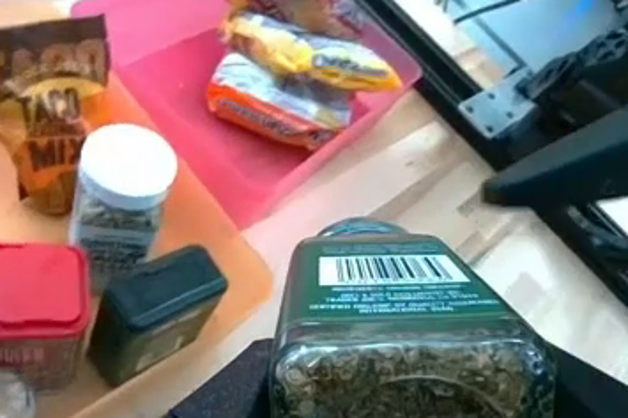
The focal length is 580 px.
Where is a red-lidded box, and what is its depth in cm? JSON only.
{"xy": [4, 293], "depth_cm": 24.7}
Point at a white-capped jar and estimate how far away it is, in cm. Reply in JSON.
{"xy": [130, 162], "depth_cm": 28.0}
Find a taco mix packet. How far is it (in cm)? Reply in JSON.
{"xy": [30, 64], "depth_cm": 29.9}
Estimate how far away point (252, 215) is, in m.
0.40
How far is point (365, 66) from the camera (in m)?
0.48
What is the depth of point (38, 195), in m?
0.35
